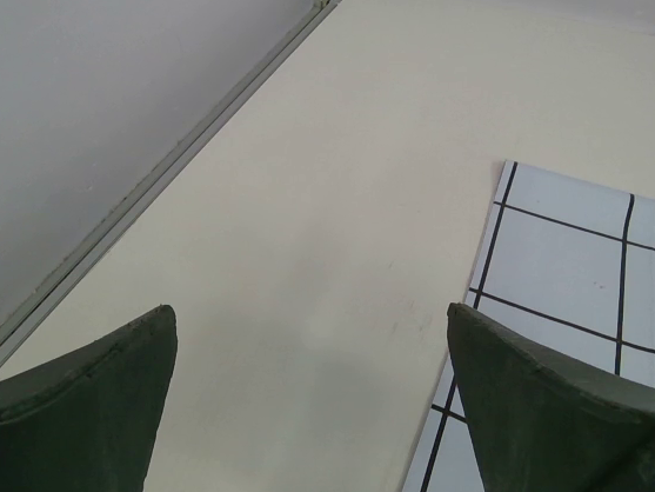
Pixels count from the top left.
Between point 93,491 and point 576,206, how much farther out is the latter?
A) 15.0 cm
B) 24.9 cm
C) 68.4 cm
D) 41.3 cm
B
Estimate how far point 576,206 lies from point 93,491 in the physical scene.
A) 35.0 cm
B) 17.3 cm
C) 71.0 cm
D) 8.5 cm
A
distance from camera to point 360,185?
A) 82.9 cm
B) 54.1 cm
C) 35.3 cm
C
Could you figure out which of point 398,4 and point 227,430 is farther away?
A) point 398,4
B) point 227,430
A
75 cm: is point 285,172 farther than that from the camera?
A) No
B) Yes
A
Please report the distance between the lens and point 129,21.
A) 3.3 cm
B) 7.1 cm
C) 15.4 cm
D) 33.6 cm
D
If you stretched a string from point 398,4 straight to point 285,172, how long would it be?
A) 13.9 cm
B) 30.6 cm
B
Find the distance between point 360,185 and point 227,430.
A) 10.7 cm
B) 37.2 cm
C) 20.0 cm
D) 69.2 cm
C
